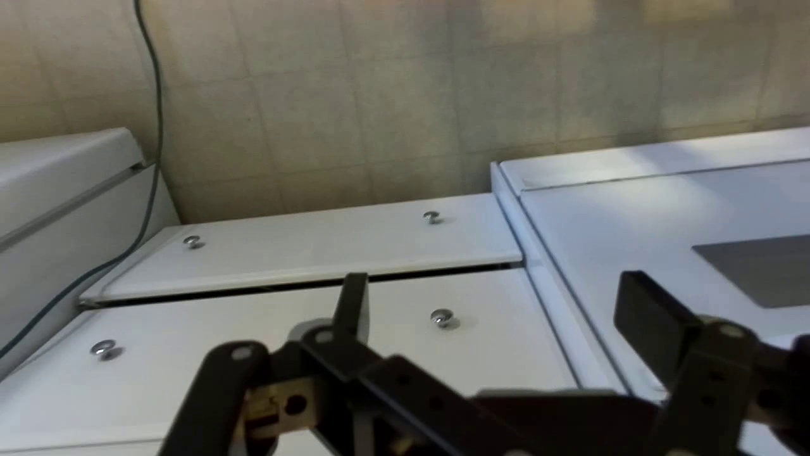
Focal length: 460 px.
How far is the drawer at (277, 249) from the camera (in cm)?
85.9
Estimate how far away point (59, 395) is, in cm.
58.6
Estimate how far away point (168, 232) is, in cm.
99.6
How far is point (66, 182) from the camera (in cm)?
77.0
